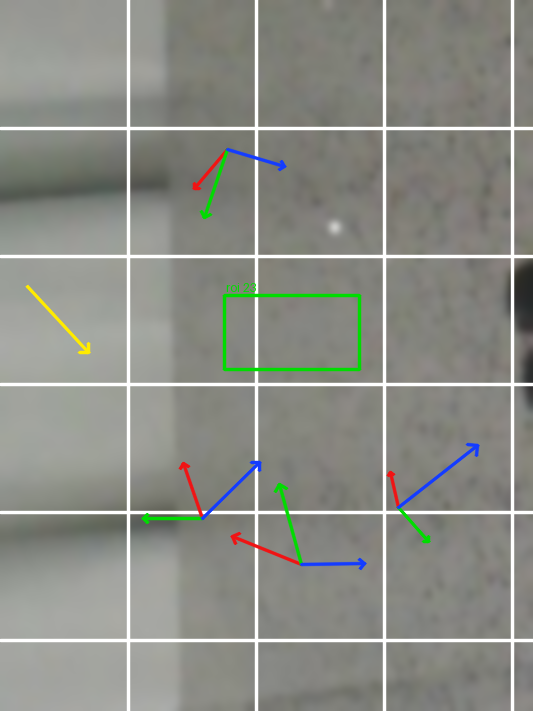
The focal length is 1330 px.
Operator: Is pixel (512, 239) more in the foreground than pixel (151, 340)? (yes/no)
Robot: yes
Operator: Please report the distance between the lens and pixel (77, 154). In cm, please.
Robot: 64.1 cm
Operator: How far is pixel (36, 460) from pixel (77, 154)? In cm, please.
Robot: 15.2 cm
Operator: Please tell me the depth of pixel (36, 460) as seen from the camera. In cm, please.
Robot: 66.3 cm
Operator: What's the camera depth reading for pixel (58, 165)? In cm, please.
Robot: 63.9 cm
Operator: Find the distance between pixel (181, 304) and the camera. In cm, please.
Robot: 63.3 cm
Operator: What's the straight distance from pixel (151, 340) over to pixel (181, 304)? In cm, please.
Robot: 3.4 cm
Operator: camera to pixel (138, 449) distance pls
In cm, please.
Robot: 67.7 cm
